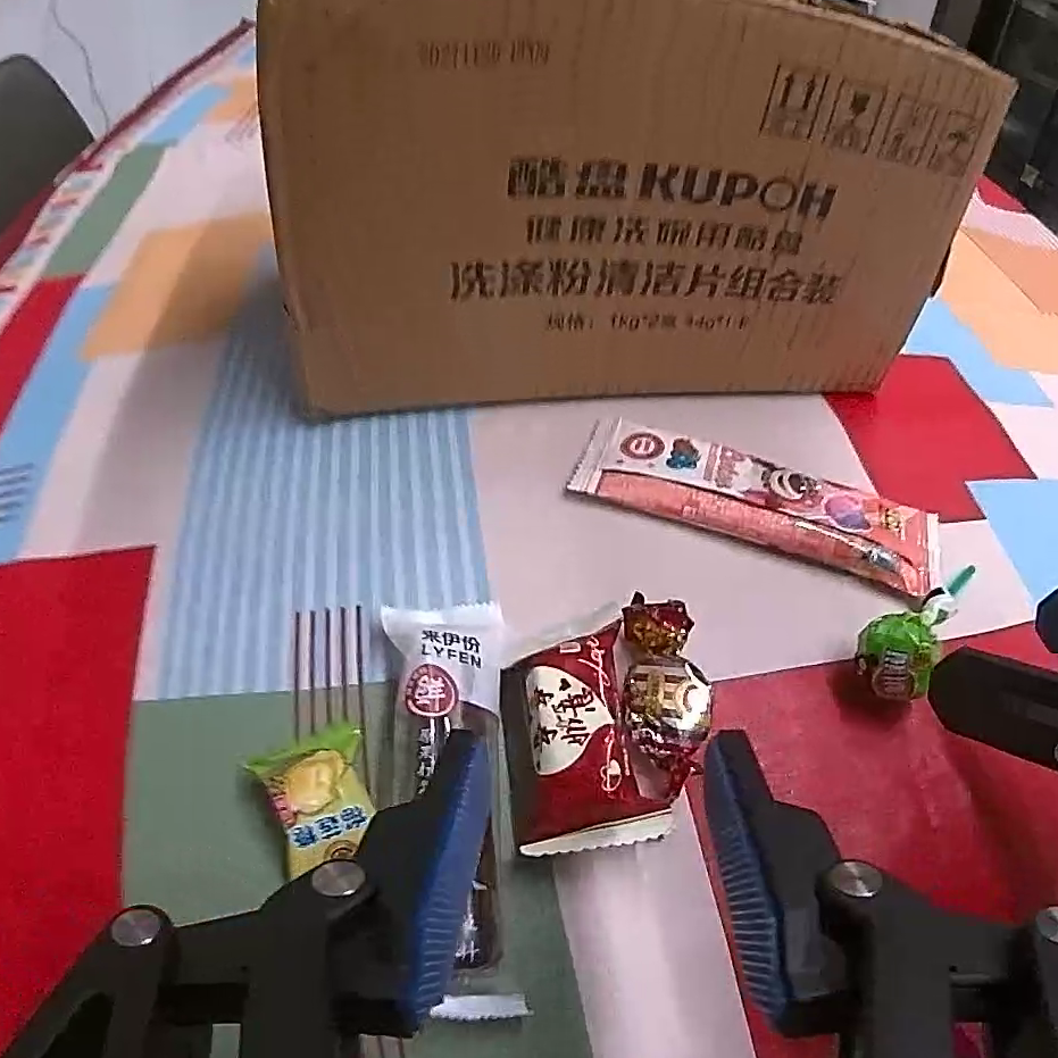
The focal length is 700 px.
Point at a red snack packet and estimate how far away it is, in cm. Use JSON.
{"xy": [588, 801], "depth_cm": 15.1}
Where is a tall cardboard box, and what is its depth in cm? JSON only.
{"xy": [549, 175], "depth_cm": 17.0}
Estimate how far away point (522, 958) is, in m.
0.14
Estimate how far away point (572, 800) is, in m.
0.15
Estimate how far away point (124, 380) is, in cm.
23.4
